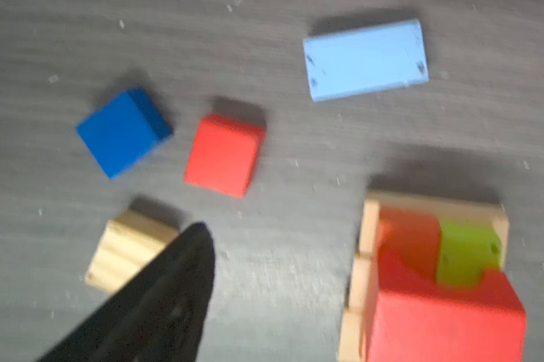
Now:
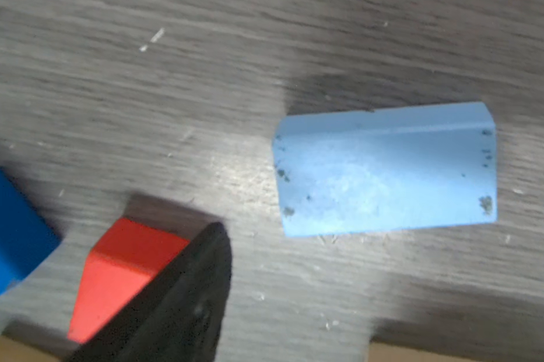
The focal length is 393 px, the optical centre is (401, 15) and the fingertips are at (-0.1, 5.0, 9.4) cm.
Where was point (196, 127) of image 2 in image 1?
[257, 51]
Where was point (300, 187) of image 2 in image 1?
[319, 68]
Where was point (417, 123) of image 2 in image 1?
[381, 31]
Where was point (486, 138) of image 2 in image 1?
[417, 32]
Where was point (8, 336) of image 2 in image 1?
[132, 210]
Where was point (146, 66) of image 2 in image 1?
[230, 18]
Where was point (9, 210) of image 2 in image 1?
[149, 107]
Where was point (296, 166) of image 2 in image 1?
[317, 56]
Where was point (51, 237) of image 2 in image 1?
[168, 129]
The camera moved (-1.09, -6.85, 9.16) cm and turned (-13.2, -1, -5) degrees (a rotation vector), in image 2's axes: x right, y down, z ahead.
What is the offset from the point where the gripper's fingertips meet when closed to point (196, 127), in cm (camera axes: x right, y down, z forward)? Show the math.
In image 1: (257, 51)
Lens distortion: small
Without the rotation = (257, 51) rotated by (13.2, 1, 5) degrees = (265, -52)
Parallax in y = -52 − 127 = -179 px
Pixels from centre = -52 − 15 = -67 px
Depth = (focal length × move down − pixels from centre × move ahead) / parallax = (393 × (-6.85) − (-67) × 9.16) / (-179) = (-2692.05 − (-613.72)) / (-179) = -2078.33 / (-179) = 11.6 cm
Right of the camera ≈ -6.0 cm
Down from the camera ≈ 3.1 cm
From the fingertips = (right, down, depth) − fingertips = (-6.0, 3.1, 11.6) − (-0.1, 5.0, 9.4) = (-5.9, -1.9, 2.2) cm
Would the fingertips close on that exact spot? no
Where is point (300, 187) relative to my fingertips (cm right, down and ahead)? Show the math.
In image 1: (319, 68)
Lens distortion: small
Without the rotation = (319, 68) rotated by (13.2, 1, 5) degrees = (326, -30)
Parallax in y = -30 − 187 = -217 px
Pixels from centre = -30 − 15 = -45 px
Depth = (focal length × move down − pixels from centre × move ahead) / parallax = (393 × (-6.85) − (-45) × 9.16) / (-217) = (-2692.05 − (-412.2)) / (-217) = -2279.85 / (-217) = 10.5 cm
Right of the camera ≈ -2.7 cm
Down from the camera ≈ 4.3 cm
From the fingertips = (right, down, depth) − fingertips = (-2.7, 4.3, 10.5) − (-0.1, 5.0, 9.4) = (-2.6, -0.7, 1.1) cm
Would the fingertips close on that exact spot? maybe
